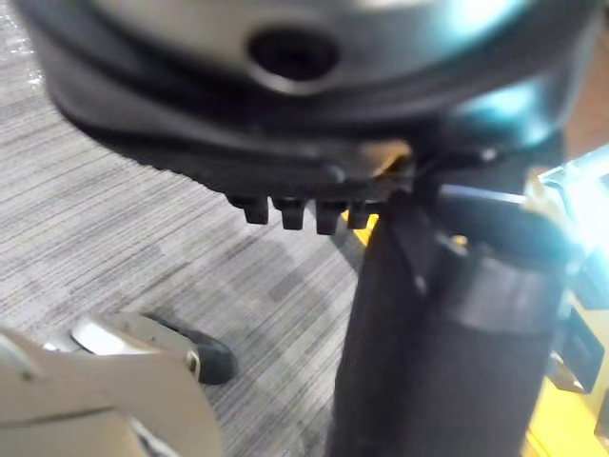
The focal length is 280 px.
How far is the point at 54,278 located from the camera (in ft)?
1.549

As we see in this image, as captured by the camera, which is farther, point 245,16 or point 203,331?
point 203,331

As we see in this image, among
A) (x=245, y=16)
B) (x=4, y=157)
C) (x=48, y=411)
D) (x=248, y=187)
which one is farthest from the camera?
(x=4, y=157)

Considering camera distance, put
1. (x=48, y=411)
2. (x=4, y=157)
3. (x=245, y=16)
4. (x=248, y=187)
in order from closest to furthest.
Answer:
(x=245, y=16) < (x=248, y=187) < (x=48, y=411) < (x=4, y=157)

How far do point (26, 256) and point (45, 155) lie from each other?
0.178 metres

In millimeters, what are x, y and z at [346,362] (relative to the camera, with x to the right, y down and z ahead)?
(7, 26, 64)

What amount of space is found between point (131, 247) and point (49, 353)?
405mm

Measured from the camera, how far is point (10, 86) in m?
0.489

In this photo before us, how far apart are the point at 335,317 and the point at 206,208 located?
354mm

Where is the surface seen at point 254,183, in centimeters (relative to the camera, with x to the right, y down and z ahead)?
(-1.5, -1.5, 7.0)

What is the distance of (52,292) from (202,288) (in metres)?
0.230

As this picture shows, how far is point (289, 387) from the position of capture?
0.567 metres

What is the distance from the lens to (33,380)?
13.0 cm

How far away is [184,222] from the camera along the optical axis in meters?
0.552

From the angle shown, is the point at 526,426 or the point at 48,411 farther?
the point at 48,411

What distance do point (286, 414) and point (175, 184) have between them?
1.639 feet

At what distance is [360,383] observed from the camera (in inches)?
2.23

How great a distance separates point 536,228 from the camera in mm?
42

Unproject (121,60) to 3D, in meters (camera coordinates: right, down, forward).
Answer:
(-0.028, -0.026, 0.040)

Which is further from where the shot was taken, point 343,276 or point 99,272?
point 343,276

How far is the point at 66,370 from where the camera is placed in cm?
15.3

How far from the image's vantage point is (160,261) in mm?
527
